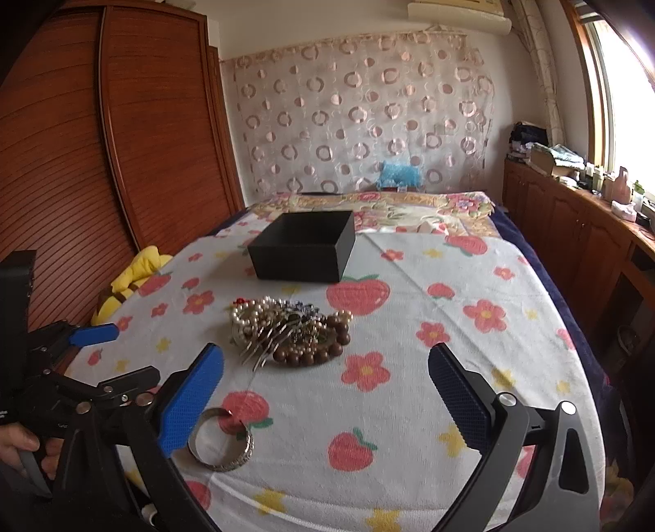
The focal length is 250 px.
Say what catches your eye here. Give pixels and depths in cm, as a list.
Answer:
- bed [409, 348]: 22.7 cm

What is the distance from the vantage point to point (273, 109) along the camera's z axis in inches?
71.51

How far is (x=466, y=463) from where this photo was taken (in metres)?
0.123

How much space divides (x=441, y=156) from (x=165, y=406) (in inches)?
86.93

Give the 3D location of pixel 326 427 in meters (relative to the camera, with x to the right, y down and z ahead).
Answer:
(0.000, 0.119, 0.172)

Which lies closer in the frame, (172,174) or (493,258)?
(493,258)

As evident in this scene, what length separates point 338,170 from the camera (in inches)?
80.45

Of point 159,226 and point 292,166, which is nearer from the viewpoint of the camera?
point 159,226

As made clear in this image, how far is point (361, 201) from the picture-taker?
1386 millimetres

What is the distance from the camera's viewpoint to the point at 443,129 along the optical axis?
1615 millimetres

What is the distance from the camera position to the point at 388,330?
25.1 centimetres

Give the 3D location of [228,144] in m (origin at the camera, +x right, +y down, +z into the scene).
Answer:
(-0.910, -1.221, 1.995)

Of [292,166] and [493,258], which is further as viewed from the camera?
[292,166]

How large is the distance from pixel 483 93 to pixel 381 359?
2.236 meters

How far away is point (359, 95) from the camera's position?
1.632 m

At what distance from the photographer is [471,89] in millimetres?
1330

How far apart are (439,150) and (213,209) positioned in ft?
5.707

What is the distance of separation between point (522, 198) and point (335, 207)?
1.433 metres
